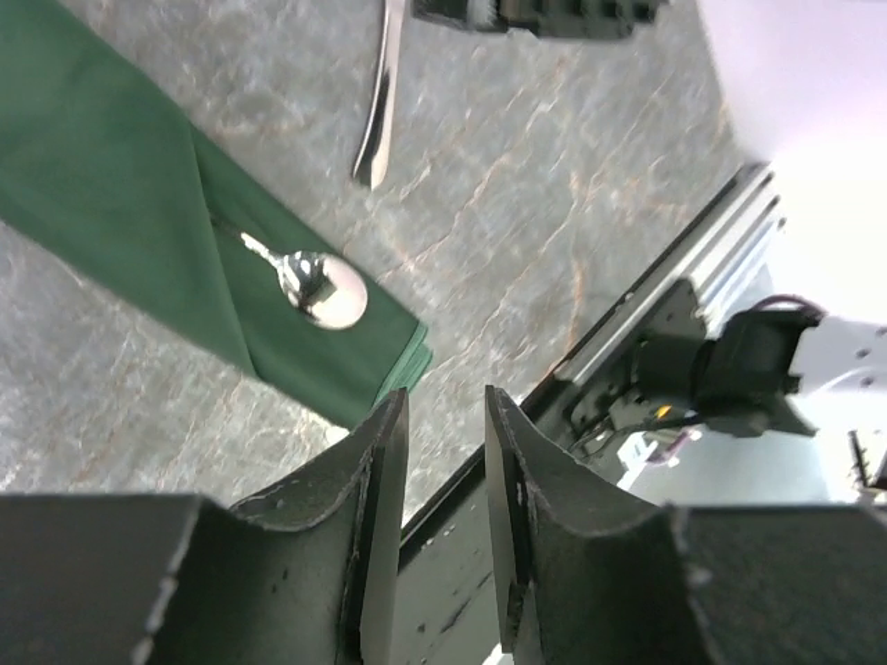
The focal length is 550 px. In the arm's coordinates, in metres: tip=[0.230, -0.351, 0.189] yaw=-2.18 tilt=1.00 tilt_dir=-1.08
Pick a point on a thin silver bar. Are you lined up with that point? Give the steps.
Thin silver bar: pixel (370, 166)
Spot straight below the gripper: (269, 364)
Offset right in the image ~ 0.066 m
Offset up in the image ~ 0.114 m
Image right, in the arm's axes = (cos(yaw), sin(yaw)) = (cos(-2.18), sin(-2.18)) = (-0.572, -0.820)
Image up, in the arm's axes = (-sin(yaw), cos(yaw)) = (0.820, -0.572)
Move = offset right * image right + offset up * image up = 0.066 * (-0.572, -0.820) + 0.114 * (0.820, -0.572) = (0.056, -0.119) m
Goal = tip + move = (0.230, -0.351) + (0.056, -0.119) = (0.286, -0.470) m
Distance to move = sqrt(0.056**2 + (-0.119)**2) = 0.132 m
Lined up (within 0.02 m)? 0.132 >= 0.02, so no
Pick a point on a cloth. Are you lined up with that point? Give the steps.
Cloth: pixel (112, 180)
Spot straight below the gripper: (269, 364)
Offset right in the image ~ -0.068 m
Offset up in the image ~ 0.083 m
Image right, in the arm's axes = (cos(yaw), sin(yaw)) = (cos(-2.18), sin(-2.18)) = (-0.572, -0.820)
Image up, in the arm's axes = (-sin(yaw), cos(yaw)) = (0.820, -0.572)
Move = offset right * image right + offset up * image up = -0.068 * (-0.572, -0.820) + 0.083 * (0.820, -0.572) = (0.107, 0.008) m
Goal = tip + move = (0.230, -0.351) + (0.107, 0.008) = (0.337, -0.343) m
Distance to move = sqrt(0.107**2 + 0.008**2) = 0.107 m
Lined up (within 0.02 m)? 0.107 >= 0.02, so no
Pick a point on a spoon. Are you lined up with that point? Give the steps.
Spoon: pixel (319, 283)
Spot straight below the gripper: (269, 364)
Offset right in the image ~ 0.027 m
Offset up in the image ~ 0.042 m
Image right, in the arm's axes = (cos(yaw), sin(yaw)) = (cos(-2.18), sin(-2.18)) = (-0.572, -0.820)
Image up, in the arm's axes = (-sin(yaw), cos(yaw)) = (0.820, -0.572)
Move = offset right * image right + offset up * image up = 0.027 * (-0.572, -0.820) + 0.042 * (0.820, -0.572) = (0.019, -0.046) m
Goal = tip + move = (0.230, -0.351) + (0.019, -0.046) = (0.249, -0.397) m
Distance to move = sqrt(0.019**2 + (-0.046)**2) = 0.050 m
Lined up (within 0.02 m)? 0.050 >= 0.02, so no
